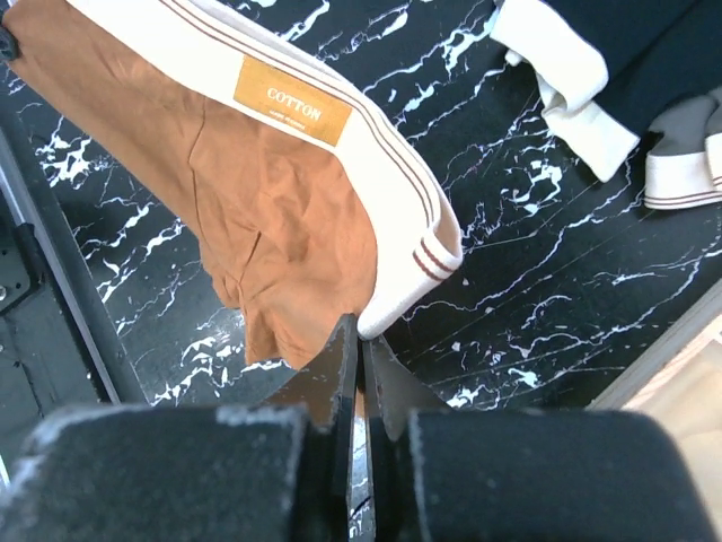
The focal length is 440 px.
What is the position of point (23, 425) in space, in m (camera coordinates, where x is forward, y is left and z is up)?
(0.413, 0.324, -0.141)

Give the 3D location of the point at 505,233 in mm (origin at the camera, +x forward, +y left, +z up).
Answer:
(333, -106, 32)

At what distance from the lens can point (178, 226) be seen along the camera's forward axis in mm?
402

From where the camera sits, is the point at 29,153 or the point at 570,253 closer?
the point at 570,253

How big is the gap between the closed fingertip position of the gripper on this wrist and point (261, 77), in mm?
145

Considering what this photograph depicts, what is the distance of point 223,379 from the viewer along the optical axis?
375 mm

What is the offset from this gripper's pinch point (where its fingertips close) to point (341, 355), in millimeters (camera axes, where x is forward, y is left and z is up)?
(-37, 4, -1)

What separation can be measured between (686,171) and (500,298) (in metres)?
0.14

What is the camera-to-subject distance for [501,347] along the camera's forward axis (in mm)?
325

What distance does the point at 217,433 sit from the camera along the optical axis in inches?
1.30

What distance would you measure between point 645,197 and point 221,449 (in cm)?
34.4

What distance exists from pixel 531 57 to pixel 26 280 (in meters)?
0.49

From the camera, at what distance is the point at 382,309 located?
0.460ft

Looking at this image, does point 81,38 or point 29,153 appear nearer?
point 81,38

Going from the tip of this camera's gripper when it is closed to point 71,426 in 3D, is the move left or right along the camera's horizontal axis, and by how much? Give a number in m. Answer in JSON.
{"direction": "left", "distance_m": 0.021}

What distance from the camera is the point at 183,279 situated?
395mm

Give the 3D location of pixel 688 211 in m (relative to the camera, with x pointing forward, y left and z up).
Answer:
(0.305, -0.226, 0.045)

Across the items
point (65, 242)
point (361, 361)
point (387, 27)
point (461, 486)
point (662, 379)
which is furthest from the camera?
point (65, 242)

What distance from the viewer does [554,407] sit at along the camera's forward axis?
12.29 inches

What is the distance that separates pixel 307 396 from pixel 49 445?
5.6cm

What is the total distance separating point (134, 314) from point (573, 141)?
0.40 metres

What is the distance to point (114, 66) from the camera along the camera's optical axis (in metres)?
0.23

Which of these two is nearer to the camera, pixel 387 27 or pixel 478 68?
pixel 478 68

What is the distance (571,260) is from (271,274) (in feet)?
0.71

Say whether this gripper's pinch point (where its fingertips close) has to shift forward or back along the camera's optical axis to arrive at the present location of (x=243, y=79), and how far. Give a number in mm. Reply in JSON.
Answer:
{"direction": "forward", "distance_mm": 71}

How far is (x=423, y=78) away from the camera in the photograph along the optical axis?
0.36m

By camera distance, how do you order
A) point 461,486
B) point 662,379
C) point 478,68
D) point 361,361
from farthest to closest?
point 478,68 → point 662,379 → point 361,361 → point 461,486
